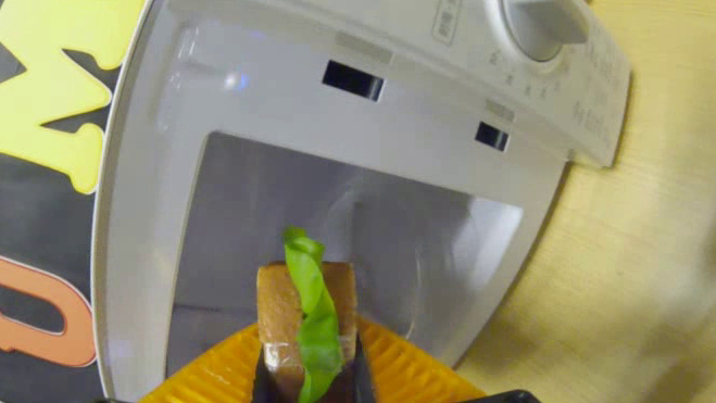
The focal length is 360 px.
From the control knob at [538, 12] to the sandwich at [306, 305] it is 14.2 centimetres.
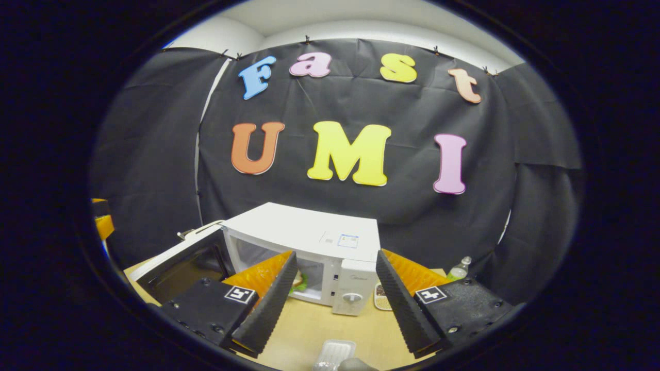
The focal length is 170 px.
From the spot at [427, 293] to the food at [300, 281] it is 45.7 centimetres.
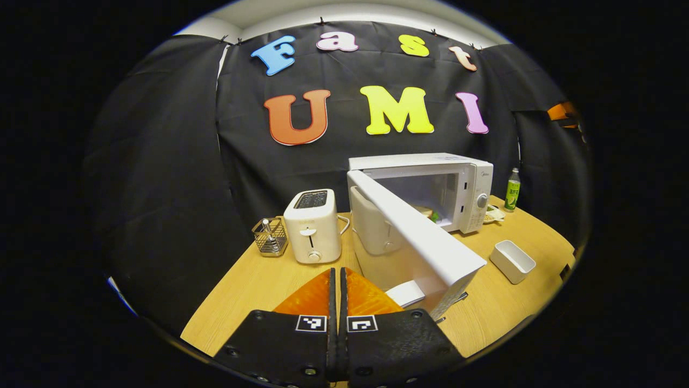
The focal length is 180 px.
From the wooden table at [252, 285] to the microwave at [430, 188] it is 61.4 centimetres.
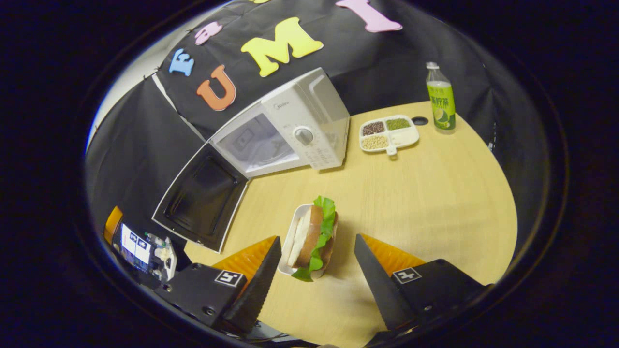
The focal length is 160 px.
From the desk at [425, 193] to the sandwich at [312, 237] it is 22.6 centimetres.
